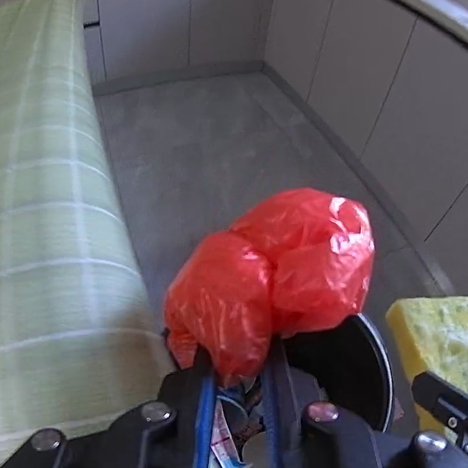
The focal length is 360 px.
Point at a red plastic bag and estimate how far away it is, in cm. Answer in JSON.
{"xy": [291, 267], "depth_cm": 10.8}
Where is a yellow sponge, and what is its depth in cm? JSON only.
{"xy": [440, 335], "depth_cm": 17.0}
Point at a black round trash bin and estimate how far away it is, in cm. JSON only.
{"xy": [346, 359], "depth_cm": 38.6}
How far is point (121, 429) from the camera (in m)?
0.069
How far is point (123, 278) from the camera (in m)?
0.144
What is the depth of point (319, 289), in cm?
10.3
